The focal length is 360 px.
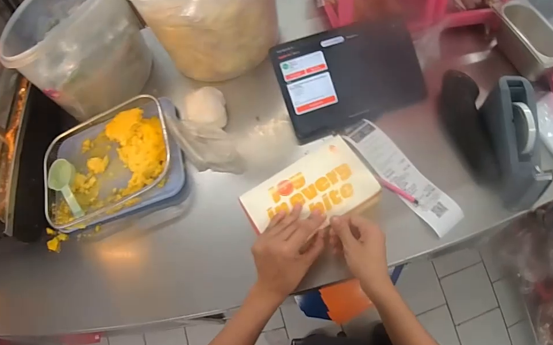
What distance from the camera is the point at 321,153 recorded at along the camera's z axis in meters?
0.52

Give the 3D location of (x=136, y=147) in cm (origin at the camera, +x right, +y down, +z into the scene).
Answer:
(-26.1, -4.4, 62.2)

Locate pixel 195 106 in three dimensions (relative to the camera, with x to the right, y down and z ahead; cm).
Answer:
(-14.8, -11.7, 62.3)

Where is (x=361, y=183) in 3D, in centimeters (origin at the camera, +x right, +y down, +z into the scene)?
(11.7, 1.5, 48.0)

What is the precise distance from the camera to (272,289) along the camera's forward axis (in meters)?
0.43

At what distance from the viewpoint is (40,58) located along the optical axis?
0.55 metres

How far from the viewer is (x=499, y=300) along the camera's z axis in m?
1.03

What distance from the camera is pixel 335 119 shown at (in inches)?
23.74

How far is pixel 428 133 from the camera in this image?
58.0 cm

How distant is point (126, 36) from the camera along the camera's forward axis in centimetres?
61.4

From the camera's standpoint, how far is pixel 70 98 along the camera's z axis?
1.960ft

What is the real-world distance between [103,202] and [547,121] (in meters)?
0.83

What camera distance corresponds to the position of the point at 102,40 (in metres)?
0.60
